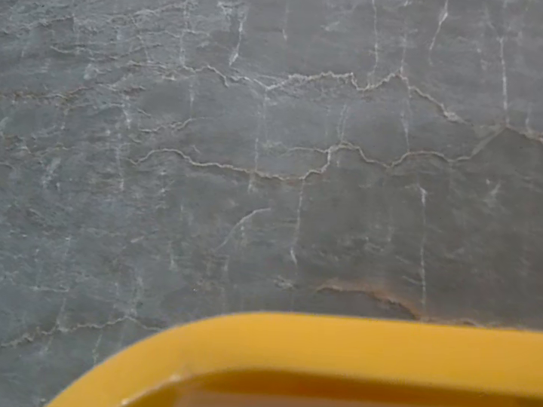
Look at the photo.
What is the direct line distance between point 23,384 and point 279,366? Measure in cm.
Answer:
About 12.8 centimeters, straight-line.
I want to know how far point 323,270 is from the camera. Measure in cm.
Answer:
About 15.5 centimeters from the camera.
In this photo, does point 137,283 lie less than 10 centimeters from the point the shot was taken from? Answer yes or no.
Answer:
no
